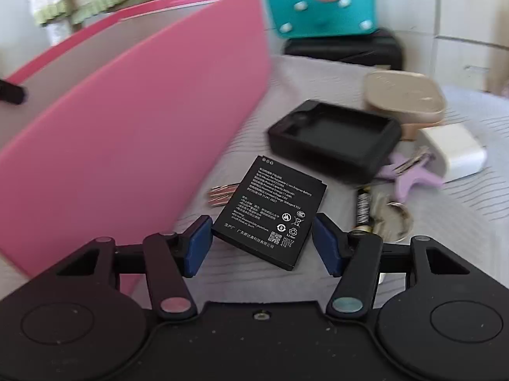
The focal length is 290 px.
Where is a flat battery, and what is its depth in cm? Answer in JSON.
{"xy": [270, 212], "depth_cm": 14.2}
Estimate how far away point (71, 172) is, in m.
0.111
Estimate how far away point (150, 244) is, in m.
0.085
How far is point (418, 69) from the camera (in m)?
0.894
